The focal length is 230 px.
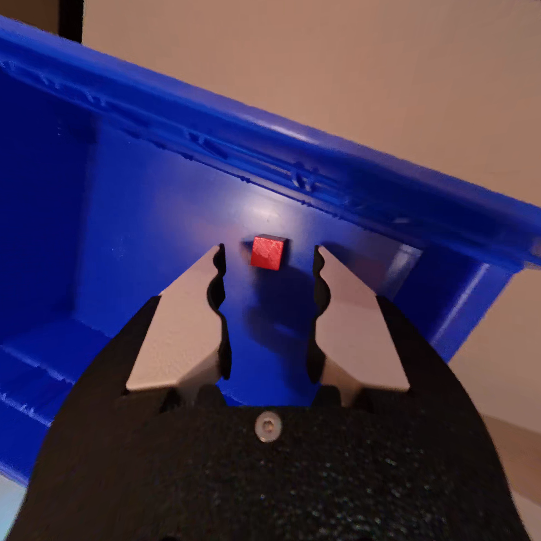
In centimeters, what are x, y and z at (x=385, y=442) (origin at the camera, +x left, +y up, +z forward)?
(-2.4, -3.6, 4.8)

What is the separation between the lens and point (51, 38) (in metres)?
0.068

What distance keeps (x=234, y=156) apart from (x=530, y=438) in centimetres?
27.8

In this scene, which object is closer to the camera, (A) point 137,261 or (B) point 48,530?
(B) point 48,530

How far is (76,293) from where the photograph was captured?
0.219 metres

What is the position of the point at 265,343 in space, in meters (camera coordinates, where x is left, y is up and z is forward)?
(0.004, -0.061, 0.191)

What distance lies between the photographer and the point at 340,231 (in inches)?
6.22

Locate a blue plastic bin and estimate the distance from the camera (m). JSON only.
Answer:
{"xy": [146, 205], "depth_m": 0.184}

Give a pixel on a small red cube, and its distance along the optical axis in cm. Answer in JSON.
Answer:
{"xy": [268, 252], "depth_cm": 15.0}

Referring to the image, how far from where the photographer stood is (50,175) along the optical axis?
164mm

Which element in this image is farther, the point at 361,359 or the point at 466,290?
the point at 466,290

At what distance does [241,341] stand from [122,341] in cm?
12.9

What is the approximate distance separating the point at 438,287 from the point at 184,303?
0.130m

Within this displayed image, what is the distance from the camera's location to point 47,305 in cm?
20.3

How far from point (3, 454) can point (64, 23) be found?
0.960ft

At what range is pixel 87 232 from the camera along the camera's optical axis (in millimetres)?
201

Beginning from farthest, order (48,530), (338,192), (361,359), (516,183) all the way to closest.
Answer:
(516,183)
(338,192)
(361,359)
(48,530)

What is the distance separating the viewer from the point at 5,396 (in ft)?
0.506

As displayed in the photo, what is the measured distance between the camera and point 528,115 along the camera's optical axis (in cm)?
12.7
